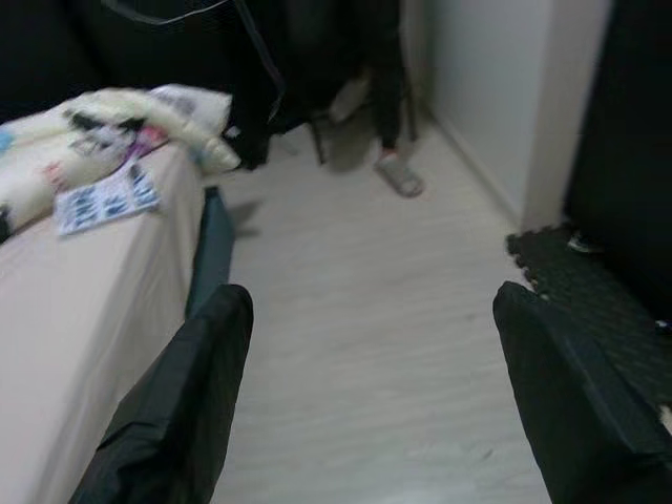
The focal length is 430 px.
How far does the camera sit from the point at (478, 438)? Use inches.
31.5
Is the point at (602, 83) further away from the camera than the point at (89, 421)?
Yes
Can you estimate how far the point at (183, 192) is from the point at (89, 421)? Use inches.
22.9
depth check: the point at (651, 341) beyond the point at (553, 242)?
No
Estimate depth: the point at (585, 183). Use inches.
39.8
